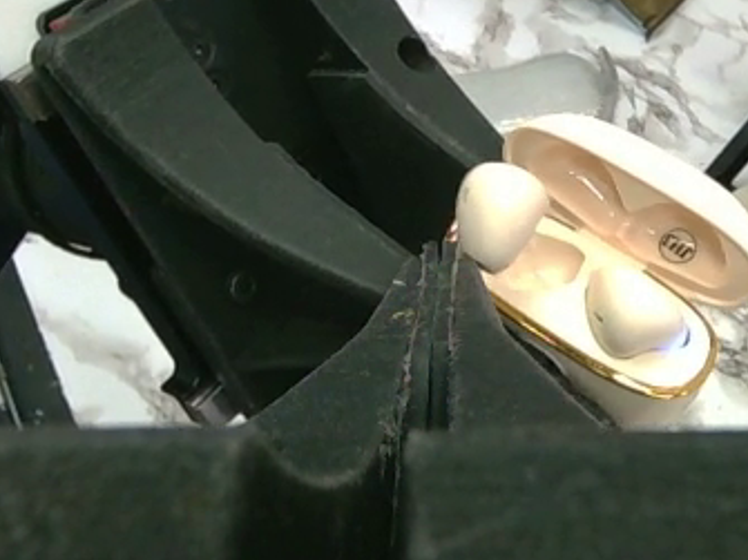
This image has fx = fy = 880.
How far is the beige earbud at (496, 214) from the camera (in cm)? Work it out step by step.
Actual span ≈ 1.5 cm
Endpoints: (458, 194), (533, 235)
Apparent span = √((533 - 458)² + (235 - 194)²) = 85 px
Distance from the camera = focal length × actual span / apparent span = 880 × 1.5 / 85 = 15.5 cm
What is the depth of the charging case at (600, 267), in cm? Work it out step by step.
Actual span ≈ 4.2 cm
Endpoints: (550, 359), (665, 152)
Apparent span = √((665 - 550)² + (359 - 152)²) = 237 px
Distance from the camera = focal length × actual span / apparent span = 880 × 4.2 / 237 = 15.6 cm
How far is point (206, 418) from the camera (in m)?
0.189
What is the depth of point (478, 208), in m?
0.151
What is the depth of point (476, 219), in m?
0.151
